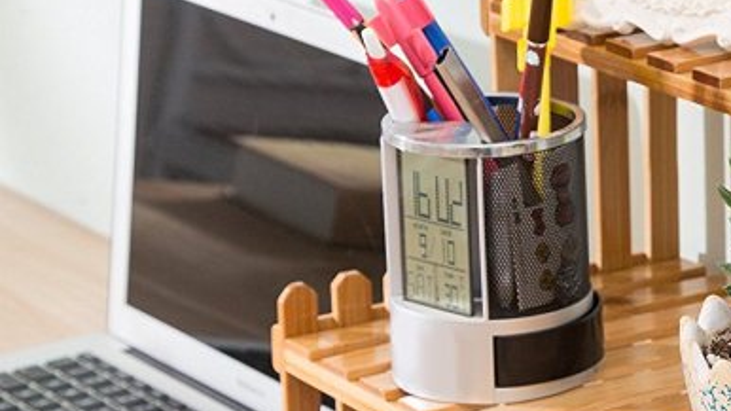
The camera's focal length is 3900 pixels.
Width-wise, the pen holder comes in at seven centimetres.
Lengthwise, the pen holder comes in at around ten centimetres.
